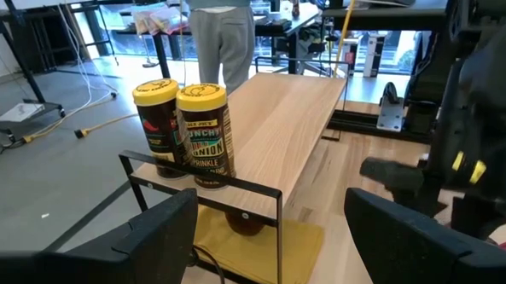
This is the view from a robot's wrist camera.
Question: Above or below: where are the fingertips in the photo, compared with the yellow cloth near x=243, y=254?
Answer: above

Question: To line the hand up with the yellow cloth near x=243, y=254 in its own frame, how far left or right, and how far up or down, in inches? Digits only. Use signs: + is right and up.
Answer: (-0.3, -8.5)

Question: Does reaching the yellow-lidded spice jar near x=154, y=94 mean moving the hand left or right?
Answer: left

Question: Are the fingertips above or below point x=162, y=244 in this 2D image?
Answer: above

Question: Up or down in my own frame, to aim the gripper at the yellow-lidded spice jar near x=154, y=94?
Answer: up

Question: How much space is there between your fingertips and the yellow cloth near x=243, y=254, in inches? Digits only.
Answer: 12.5

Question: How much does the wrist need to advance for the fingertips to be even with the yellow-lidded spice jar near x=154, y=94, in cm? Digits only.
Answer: 18.0

